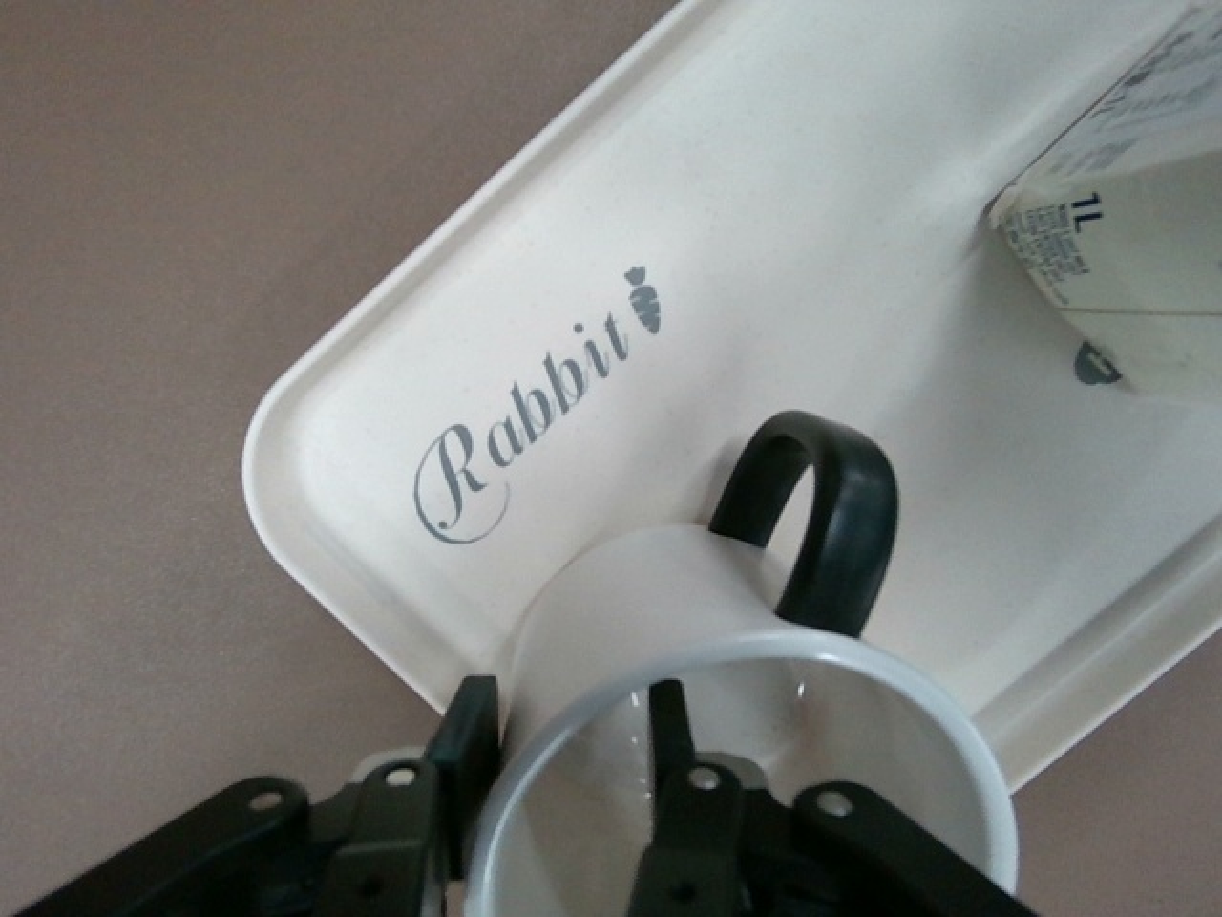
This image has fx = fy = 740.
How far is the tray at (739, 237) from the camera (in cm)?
19.5
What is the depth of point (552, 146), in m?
0.18
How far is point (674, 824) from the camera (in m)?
0.10
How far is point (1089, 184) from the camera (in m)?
0.15
